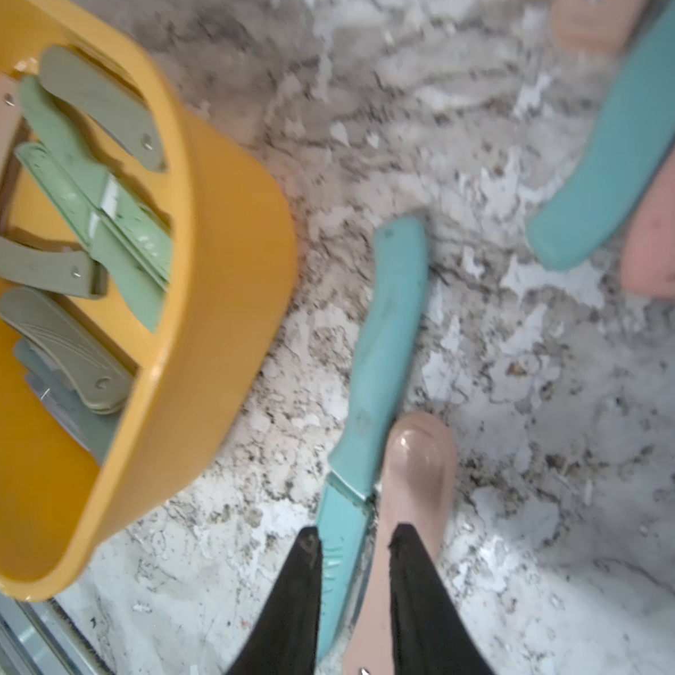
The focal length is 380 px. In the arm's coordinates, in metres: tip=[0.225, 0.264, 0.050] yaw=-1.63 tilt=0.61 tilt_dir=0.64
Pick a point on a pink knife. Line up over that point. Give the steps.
Pink knife: at (418, 466)
Going straight down, the gripper lands at: (384, 503)
Gap right in the image: about 0.011 m
Gap up in the image: about 0.013 m
Image right, in the arm's axes = (cos(yaw), sin(yaw)) = (cos(-1.63), sin(-1.63)) = (-0.059, -0.998)
Image up, in the arm's axes = (-sin(yaw), cos(yaw)) = (0.998, -0.059)
Move = gap right * image right + gap up * image up = 0.011 * (-0.059, -0.998) + 0.013 * (0.998, -0.059) = (0.012, -0.012) m
Target = tip + move = (0.225, 0.264) + (0.012, -0.012) = (0.237, 0.252) m
Distance to move = sqrt(0.012^2 + (-0.012)^2) = 0.017 m
Lined up to begin with (within 0.02 m)? 0.017 < 0.02, so yes
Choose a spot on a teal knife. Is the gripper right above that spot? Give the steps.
Teal knife: at (388, 322)
Going straight down, the gripper lands at: (384, 503)
Gap right in the image: about 0.002 m
Gap up in the image: about 0.053 m
Image right, in the arm's axes = (cos(yaw), sin(yaw)) = (cos(-1.63), sin(-1.63)) = (-0.059, -0.998)
Image up, in the arm's axes = (-sin(yaw), cos(yaw)) = (0.998, -0.059)
Move = gap right * image right + gap up * image up = 0.002 * (-0.059, -0.998) + 0.053 * (0.998, -0.059) = (0.053, -0.005) m
Target = tip + move = (0.225, 0.264) + (0.053, -0.005) = (0.278, 0.259) m
Distance to move = sqrt(0.053^2 + (-0.005)^2) = 0.053 m
Lined up (within 0.02 m)? 0.053 >= 0.02, so no
